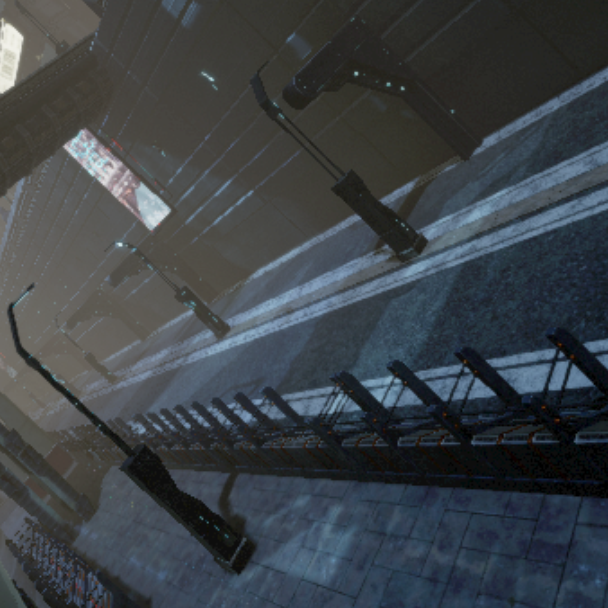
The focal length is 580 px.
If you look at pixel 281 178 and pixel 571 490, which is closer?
pixel 571 490

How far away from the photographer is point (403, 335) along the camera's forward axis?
11638mm

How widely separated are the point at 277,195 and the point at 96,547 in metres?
13.4

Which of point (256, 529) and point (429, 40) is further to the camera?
point (429, 40)

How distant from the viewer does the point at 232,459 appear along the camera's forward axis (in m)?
12.4

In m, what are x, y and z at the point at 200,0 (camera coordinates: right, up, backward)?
(-3.27, 9.69, -16.87)

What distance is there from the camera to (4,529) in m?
28.4

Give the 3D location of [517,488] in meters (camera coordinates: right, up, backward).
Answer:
(2.20, -1.89, -7.05)

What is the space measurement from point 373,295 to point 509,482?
7.52m

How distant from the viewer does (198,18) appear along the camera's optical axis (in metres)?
17.5

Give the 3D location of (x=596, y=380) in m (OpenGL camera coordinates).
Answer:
(2.79, -0.67, -6.39)

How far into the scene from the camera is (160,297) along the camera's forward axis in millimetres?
35933

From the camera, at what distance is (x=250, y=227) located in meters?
25.3

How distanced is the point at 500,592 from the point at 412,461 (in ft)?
5.95

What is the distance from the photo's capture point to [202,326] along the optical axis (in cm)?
2778

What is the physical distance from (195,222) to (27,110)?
957cm

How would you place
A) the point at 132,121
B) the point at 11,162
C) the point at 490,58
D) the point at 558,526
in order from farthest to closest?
1. the point at 132,121
2. the point at 11,162
3. the point at 490,58
4. the point at 558,526

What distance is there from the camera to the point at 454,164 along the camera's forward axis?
16.7 m

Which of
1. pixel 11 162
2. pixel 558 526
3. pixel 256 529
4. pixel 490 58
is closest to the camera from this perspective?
pixel 558 526

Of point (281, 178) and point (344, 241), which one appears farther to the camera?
point (281, 178)

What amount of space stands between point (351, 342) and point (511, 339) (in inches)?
181

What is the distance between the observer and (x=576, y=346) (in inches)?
248

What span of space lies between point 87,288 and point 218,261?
1713 cm
